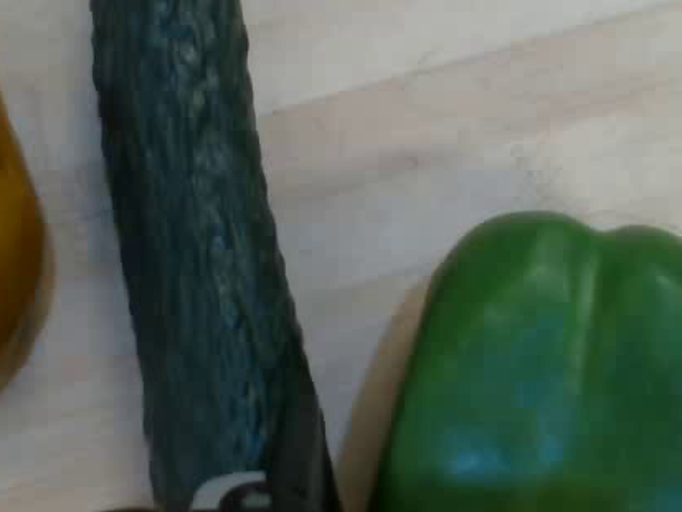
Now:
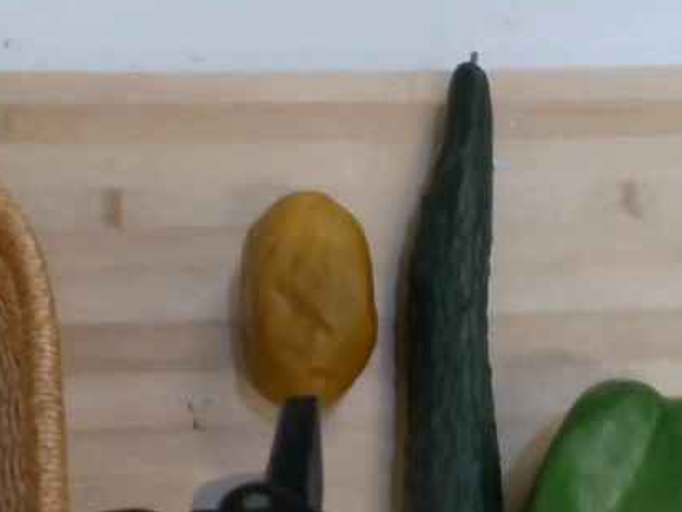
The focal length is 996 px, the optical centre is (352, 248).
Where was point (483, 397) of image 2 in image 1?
[259, 296]
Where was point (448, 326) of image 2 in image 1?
[170, 175]
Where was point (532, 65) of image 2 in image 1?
out of view
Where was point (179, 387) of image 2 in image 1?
out of view
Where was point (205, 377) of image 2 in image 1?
out of view
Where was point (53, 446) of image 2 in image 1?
out of view
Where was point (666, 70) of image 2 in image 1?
out of view
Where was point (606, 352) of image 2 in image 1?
[484, 131]
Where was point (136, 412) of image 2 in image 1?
out of view
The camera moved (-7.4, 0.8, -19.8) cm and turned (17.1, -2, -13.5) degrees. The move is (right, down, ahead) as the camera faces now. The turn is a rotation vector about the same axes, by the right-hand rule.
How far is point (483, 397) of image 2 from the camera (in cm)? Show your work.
Same point in image 1: (259, 296)
Lens distortion: small
Without the rotation = (259, 296) rotated by (-17.1, 2, 13.5) degrees = (244, 583)
Shift in x = 244 - 483 = -239 px
Pixels from centre = 244 - 352 = -108 px
Depth = (focal length * move right - pixels from centre * move ahead) / shift = (996 * (-7.4) - (-108) * (-19.8)) / (-239) = (-7370.4 - 2138.4) / (-239) = -9508.8 / (-239) = 39.8 cm
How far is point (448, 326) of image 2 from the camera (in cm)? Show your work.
Same point in image 1: (170, 175)
Lens distortion: small
Without the rotation = (170, 175) rotated by (-17.1, 2, 13.5) degrees = (190, 435)
Shift in x = 190 - 448 = -258 px
Pixels from centre = 190 - 352 = -162 px
Depth = (focal length * move right - pixels from centre * move ahead) / shift = (996 * (-7.4) - (-162) * (-19.8)) / (-258) = (-7370.4 - 3207.6) / (-258) = -10578 / (-258) = 41.0 cm
